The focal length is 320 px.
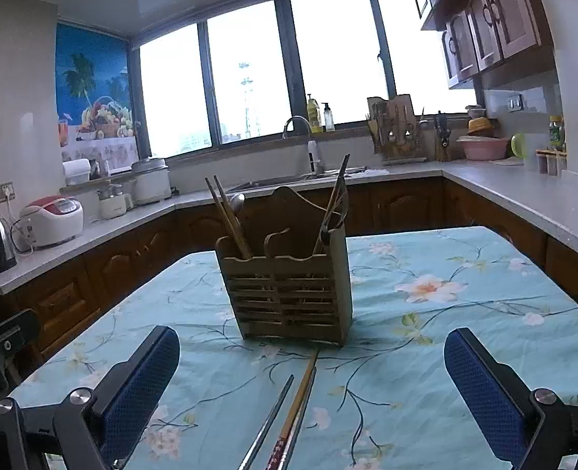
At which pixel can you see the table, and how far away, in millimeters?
[485,321], 334 millimeters

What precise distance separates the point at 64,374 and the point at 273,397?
0.33m

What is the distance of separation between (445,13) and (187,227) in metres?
1.93

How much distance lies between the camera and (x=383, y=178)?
1.46 m

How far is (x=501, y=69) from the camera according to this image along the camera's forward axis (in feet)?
3.65

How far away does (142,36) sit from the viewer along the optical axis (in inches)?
84.82

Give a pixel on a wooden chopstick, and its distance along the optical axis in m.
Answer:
(300, 393), 0.295 m

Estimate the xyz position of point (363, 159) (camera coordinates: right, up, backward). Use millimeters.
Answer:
(476, 486, -1984)

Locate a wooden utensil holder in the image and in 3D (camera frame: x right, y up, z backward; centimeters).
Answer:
(290, 290), at (0.2, -6.5, -37.1)

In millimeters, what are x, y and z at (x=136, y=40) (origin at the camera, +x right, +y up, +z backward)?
(-1350, 1670, -2170)

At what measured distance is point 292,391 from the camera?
30.1 centimetres

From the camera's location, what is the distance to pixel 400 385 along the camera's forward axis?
277 millimetres

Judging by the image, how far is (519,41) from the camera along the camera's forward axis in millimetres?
760

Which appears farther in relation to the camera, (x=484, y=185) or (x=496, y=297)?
(x=484, y=185)

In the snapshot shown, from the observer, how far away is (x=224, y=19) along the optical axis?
2071 mm

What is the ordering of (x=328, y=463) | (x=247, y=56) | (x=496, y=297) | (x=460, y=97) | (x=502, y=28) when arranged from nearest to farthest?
(x=328, y=463) < (x=496, y=297) < (x=502, y=28) < (x=460, y=97) < (x=247, y=56)

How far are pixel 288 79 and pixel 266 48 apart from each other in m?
0.32

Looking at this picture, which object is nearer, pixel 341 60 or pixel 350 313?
pixel 350 313

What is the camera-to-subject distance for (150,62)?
2.26 metres

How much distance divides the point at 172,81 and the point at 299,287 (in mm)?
2515
